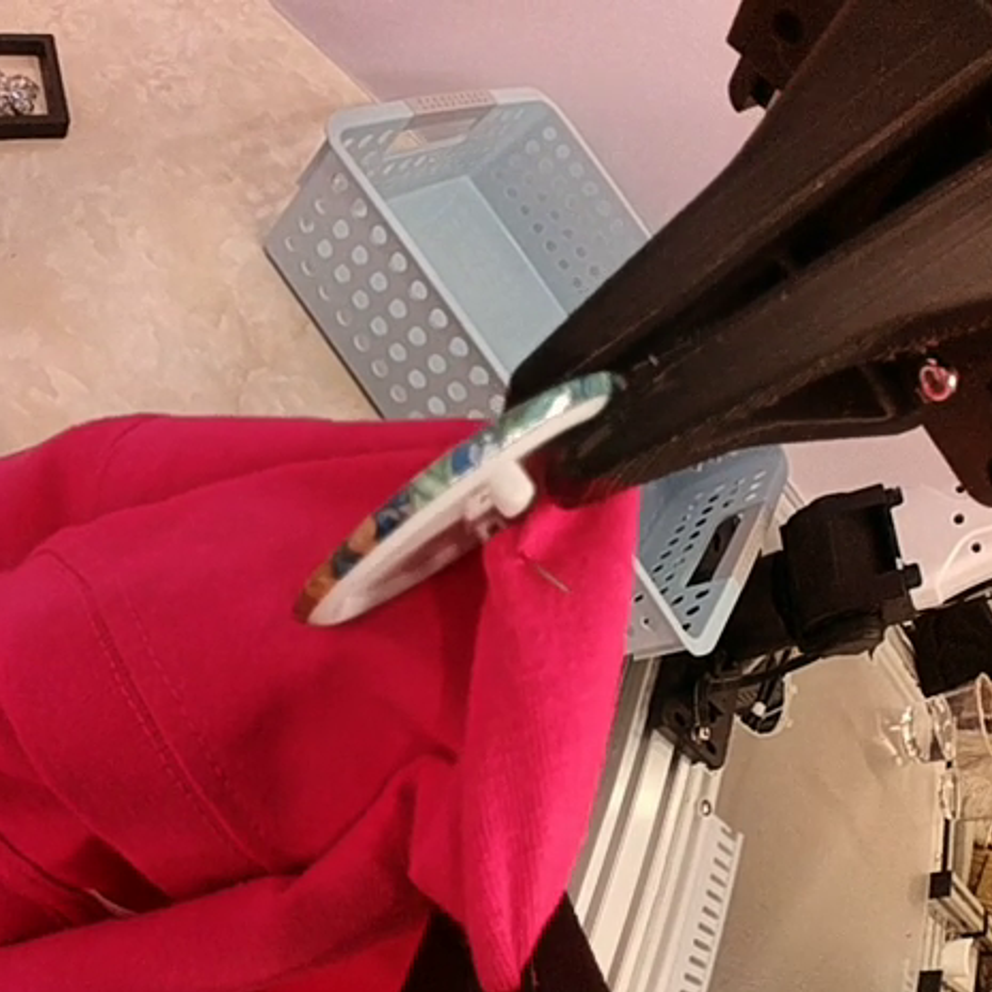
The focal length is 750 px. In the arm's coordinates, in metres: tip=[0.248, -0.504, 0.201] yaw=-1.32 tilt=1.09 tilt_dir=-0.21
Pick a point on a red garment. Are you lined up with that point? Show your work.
Red garment: pixel (99, 724)
Where the gripper would land if lowered vertically: (134, 854)
Offset right in the image ≈ -0.049 m
Offset up in the image ≈ 0.019 m
Image right, in the arm's axes = (cos(yaw), sin(yaw)) = (cos(-1.32), sin(-1.32)) = (0.248, -0.969)
Image up, in the arm's axes = (-sin(yaw), cos(yaw)) = (0.969, 0.248)
Move = offset right × image right + offset up × image up = -0.049 × (0.248, -0.969) + 0.019 × (0.969, 0.248) = (0.006, 0.052) m
Goal = tip + move = (0.248, -0.504) + (0.006, 0.052) = (0.254, -0.452) m
Distance to move = √(0.006² + 0.052²) = 0.052 m
Lined up (within 0.02 m)? 0.052 ≥ 0.02, so no
